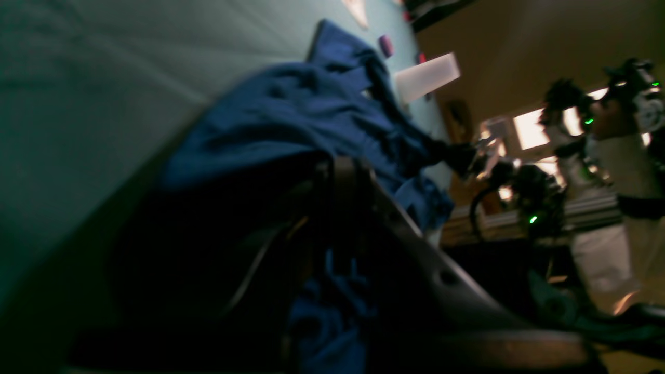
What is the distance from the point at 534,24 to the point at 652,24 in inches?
17.58

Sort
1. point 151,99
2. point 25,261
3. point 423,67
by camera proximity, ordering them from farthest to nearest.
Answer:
point 423,67, point 151,99, point 25,261

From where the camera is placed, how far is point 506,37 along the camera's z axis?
1.303 m

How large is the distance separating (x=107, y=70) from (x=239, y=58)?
0.329ft

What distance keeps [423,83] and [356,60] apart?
0.315 metres

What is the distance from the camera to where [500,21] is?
126.8cm

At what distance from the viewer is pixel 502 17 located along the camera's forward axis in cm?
125.5

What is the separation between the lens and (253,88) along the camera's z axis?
0.227 m

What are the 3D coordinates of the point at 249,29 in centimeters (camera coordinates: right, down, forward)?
(-7.6, -13.9, 24.3)

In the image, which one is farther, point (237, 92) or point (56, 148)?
point (237, 92)

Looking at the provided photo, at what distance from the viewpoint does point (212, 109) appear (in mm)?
188

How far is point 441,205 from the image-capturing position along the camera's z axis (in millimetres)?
581

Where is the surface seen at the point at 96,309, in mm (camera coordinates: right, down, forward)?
(-102, 51, 118)

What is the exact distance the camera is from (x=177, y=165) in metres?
0.157

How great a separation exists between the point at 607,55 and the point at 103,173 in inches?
72.40

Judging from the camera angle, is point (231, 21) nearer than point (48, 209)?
No

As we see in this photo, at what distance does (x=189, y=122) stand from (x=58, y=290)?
0.105 m

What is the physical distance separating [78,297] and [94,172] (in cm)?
5.5

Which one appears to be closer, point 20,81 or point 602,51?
point 20,81

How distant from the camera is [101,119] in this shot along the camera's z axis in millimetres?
135

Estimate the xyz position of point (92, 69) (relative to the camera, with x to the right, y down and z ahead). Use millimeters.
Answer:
(-120, -59, 137)

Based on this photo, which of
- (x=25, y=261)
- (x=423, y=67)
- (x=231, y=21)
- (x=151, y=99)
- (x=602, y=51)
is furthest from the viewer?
(x=602, y=51)

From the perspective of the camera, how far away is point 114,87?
0.469ft
